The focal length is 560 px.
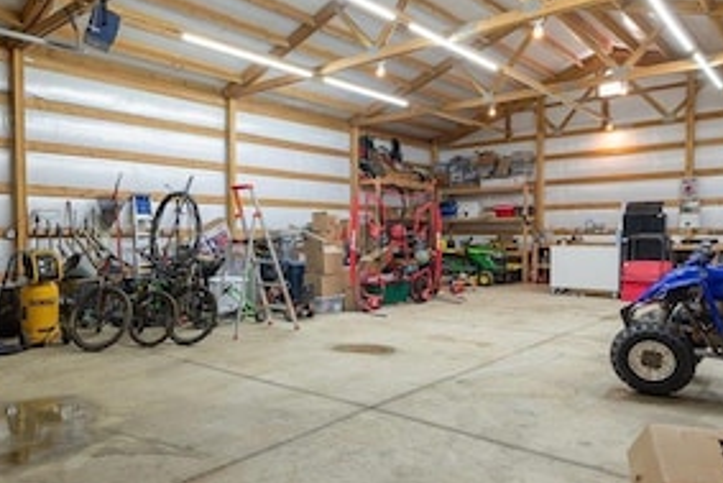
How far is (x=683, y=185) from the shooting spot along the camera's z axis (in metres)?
10.8

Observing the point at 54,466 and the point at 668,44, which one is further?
the point at 668,44

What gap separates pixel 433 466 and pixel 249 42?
6382 millimetres

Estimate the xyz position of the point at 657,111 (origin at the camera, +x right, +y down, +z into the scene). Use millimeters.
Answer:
(5399, -2445, 11110)

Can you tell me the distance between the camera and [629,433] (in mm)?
3358

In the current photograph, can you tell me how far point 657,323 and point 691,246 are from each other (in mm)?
6893

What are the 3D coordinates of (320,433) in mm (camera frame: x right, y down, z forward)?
(-263, 1081, 3193)

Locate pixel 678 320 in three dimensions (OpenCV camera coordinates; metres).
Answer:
(2.22, 0.56, 4.31)

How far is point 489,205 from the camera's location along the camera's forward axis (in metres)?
13.2

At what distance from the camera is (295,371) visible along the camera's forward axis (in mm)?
4624

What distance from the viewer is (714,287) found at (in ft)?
13.6

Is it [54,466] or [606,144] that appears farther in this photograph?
[606,144]

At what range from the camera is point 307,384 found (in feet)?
13.9

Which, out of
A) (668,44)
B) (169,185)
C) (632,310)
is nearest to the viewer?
(632,310)

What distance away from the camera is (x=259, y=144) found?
30.5 feet

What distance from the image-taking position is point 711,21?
8.10m

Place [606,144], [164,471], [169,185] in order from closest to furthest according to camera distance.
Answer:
[164,471], [169,185], [606,144]

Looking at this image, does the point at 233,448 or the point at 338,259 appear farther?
the point at 338,259

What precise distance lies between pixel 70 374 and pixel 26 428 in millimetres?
1328

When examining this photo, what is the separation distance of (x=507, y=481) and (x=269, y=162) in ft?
25.0

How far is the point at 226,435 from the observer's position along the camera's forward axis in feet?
10.2

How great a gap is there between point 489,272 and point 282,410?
29.6 feet

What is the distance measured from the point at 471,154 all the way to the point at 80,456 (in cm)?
1193
